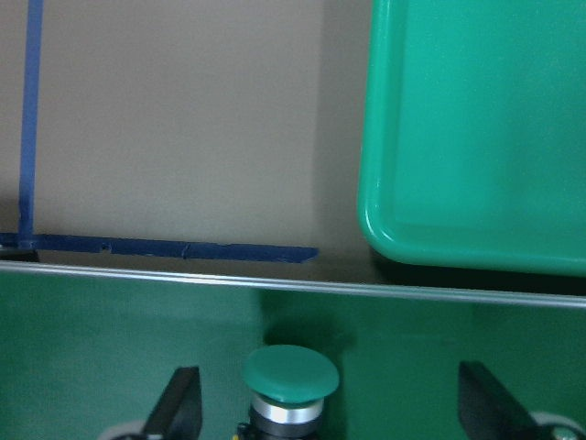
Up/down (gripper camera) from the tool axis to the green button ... down
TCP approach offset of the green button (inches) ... 1
